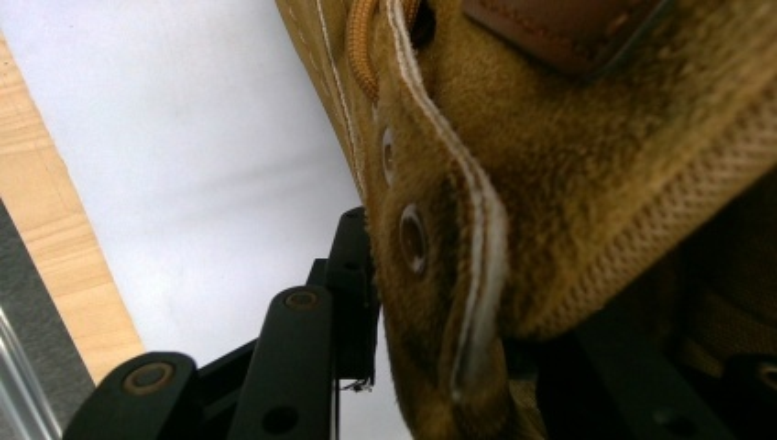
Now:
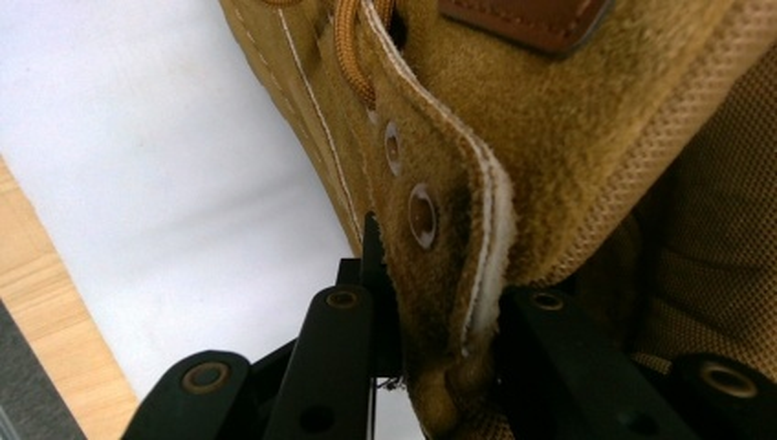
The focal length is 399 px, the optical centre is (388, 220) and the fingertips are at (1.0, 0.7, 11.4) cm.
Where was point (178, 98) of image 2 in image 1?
[218, 70]
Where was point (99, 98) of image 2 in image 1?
[139, 62]
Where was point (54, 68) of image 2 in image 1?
[97, 28]
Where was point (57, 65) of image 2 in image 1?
[101, 24]
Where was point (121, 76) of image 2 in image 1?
[163, 41]
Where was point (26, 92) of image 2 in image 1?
[68, 49]
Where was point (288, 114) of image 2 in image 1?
[324, 97]
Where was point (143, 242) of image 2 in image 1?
[169, 211]
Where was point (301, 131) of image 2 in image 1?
[333, 115]
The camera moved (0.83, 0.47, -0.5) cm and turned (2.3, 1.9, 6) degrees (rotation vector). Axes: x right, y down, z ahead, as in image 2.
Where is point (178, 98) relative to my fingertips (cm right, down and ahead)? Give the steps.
Match in image 1: (218, 70)
Lens distortion: small
With the camera's turn undone = (218, 70) rotated by (-2.3, -1.9, -6) degrees = (191, 105)
Disparity in x = 191 - 178 = 13 px
Pixels from centre = 191 - 388 = -197 px
Depth = (focal length · move right - pixels from centre · move ahead) / disparity = (399 · 0.83 - (-197) · (-0.5)) / 13 = (331.17 - 98.5) / 13 = 232.67 / 13 = 17.9 cm
Right of the camera = (x - centre x) · depth / focal length = (178 - 388) · 17.9 / 399 = -9.4 cm
Down from the camera = (y - centre y) · depth / focal length = (98 - 220) · 17.9 / 399 = -5.5 cm
Offset = (right, down, depth) - fingertips = (-9.4, -5.5, 17.9) - (1.0, 0.7, 11.4) = (-10.4, -6.2, 6.5) cm
Between the fingers? no
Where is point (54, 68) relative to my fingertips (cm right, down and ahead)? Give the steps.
Match in image 1: (97, 28)
Lens distortion: small
With the camera's turn undone = (97, 28) rotated by (-2.3, -1.9, -6) degrees = (63, 75)
Disparity in x = 63 - 54 = 9 px, too small to triangulate
Estimated depth ≈ 17.4 cm
Right of the camera ≈ -14.7 cm
Down from the camera ≈ -6.7 cm
Offset = (right, down, depth) - fingertips = (-14.7, -6.7, 17.4) - (1.0, 0.7, 11.4) = (-15.7, -7.4, 6.0) cm
Between the fingers? no
